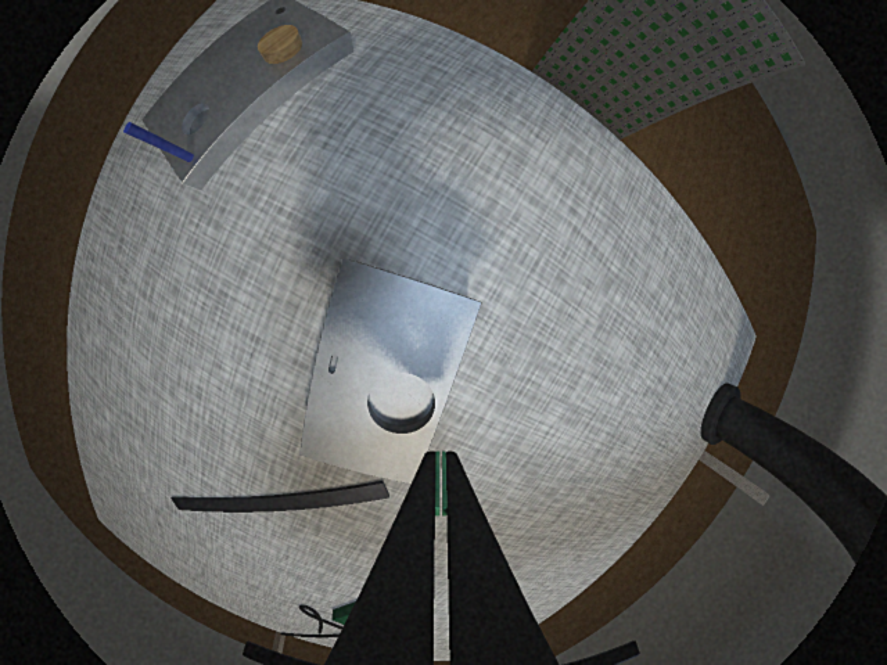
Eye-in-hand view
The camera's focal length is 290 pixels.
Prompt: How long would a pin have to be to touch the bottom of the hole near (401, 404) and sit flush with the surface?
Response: 0.4 in

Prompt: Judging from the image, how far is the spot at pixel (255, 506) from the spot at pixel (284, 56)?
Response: 14.8 in

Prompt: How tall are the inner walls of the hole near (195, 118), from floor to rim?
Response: 0.4 in

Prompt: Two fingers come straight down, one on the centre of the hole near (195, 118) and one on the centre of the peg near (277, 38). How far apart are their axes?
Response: 3.2 in

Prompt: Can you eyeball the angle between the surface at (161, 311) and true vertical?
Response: 90°

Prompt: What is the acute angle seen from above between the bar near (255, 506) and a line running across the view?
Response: 13°

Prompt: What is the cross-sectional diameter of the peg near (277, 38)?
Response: 1.2 in

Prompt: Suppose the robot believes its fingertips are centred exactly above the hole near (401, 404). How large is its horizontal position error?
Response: 0.8 in

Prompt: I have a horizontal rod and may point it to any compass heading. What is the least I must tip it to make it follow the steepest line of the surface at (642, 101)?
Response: 90°

